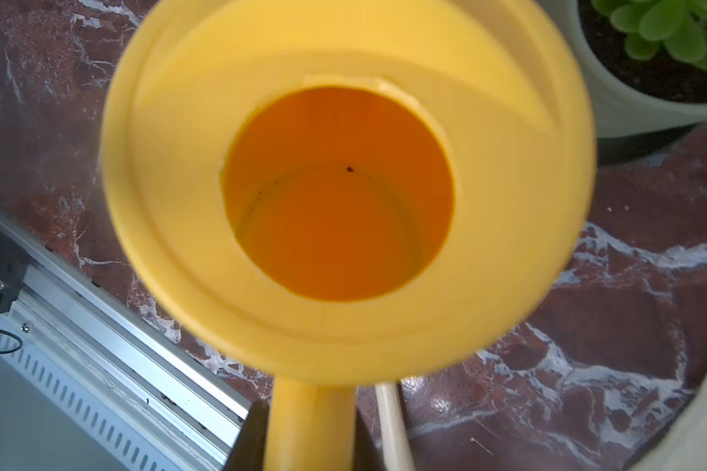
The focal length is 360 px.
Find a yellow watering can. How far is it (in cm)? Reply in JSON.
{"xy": [361, 20], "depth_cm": 7.0}
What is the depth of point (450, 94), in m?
0.067
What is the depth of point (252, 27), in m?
0.073
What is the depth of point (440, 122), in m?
0.067
